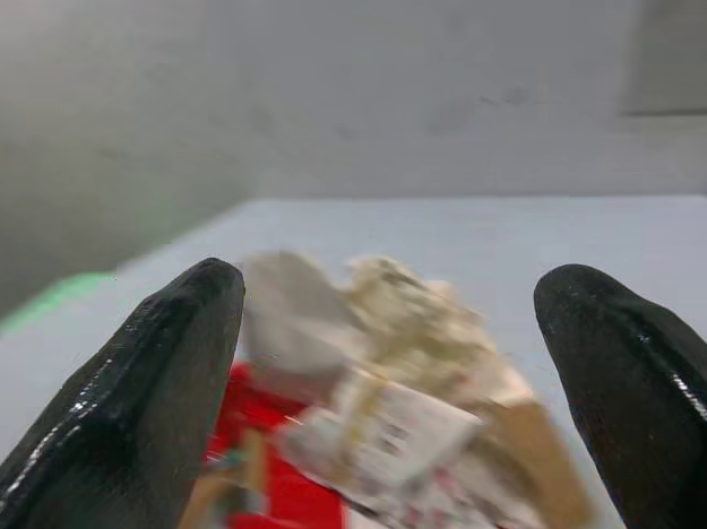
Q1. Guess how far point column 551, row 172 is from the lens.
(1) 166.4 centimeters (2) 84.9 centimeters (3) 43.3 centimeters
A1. 2

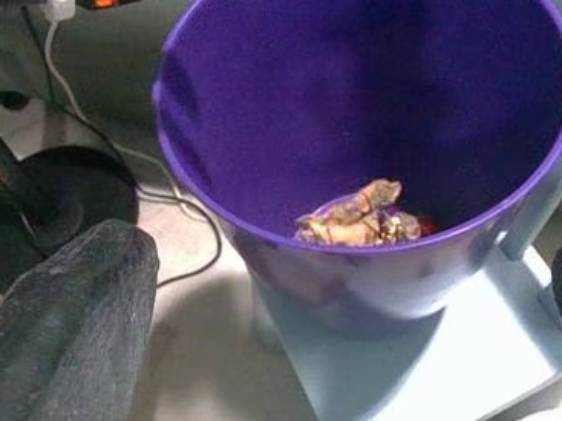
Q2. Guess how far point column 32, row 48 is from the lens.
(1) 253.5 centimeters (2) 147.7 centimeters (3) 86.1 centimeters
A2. 3

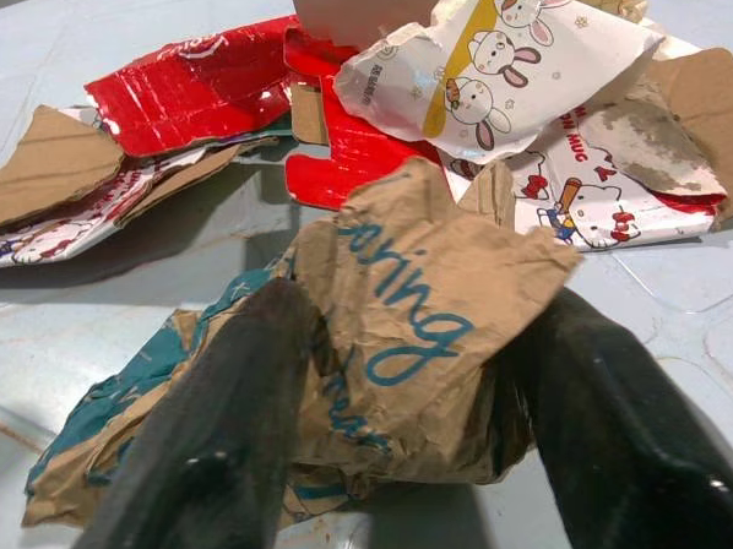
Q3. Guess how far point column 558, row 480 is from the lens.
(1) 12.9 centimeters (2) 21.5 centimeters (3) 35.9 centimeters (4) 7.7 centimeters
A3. 4

